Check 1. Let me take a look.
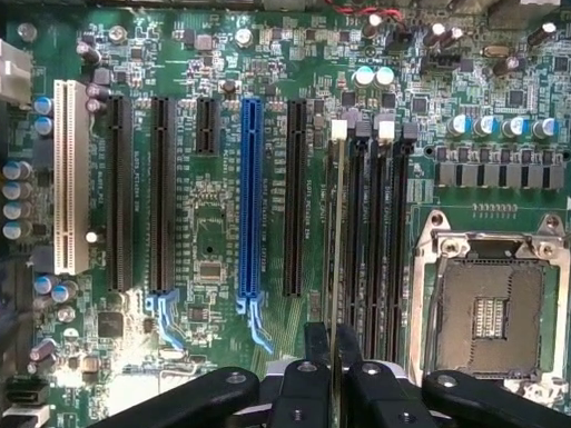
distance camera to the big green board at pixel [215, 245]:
20.7 cm
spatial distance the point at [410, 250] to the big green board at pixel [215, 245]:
9.2 cm
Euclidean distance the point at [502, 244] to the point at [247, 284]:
12.2 cm
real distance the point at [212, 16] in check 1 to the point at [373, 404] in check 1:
17.8 cm
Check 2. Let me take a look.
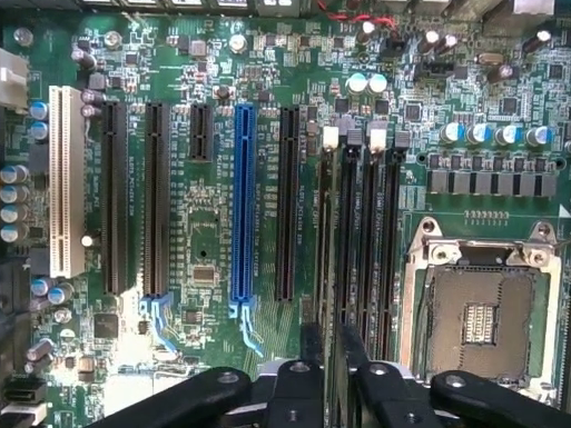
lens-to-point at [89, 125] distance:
20.4 cm
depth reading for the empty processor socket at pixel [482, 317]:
21.0 cm
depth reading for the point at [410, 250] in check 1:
20.7 cm
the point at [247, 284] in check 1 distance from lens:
19.9 cm
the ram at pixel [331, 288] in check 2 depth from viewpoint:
20.9 cm
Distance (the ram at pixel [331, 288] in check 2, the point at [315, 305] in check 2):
1.1 cm
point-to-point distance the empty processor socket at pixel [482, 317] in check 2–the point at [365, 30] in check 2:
14.5 cm
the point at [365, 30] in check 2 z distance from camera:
19.0 cm
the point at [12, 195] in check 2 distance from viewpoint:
20.0 cm
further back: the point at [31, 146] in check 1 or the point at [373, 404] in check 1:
the point at [31, 146] in check 1
